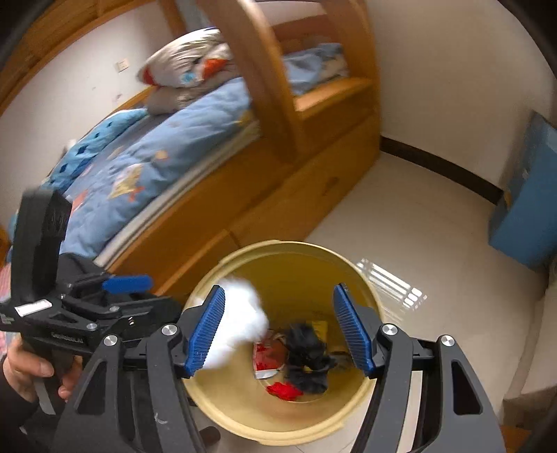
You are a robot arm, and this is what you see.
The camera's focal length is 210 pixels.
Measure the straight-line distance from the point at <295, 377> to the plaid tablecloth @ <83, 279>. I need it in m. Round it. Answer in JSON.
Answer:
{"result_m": null}
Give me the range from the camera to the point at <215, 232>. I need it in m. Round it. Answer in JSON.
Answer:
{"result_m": 0.42}
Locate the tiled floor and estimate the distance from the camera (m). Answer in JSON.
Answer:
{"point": [400, 215], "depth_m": 0.61}
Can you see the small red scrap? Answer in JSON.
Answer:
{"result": true}
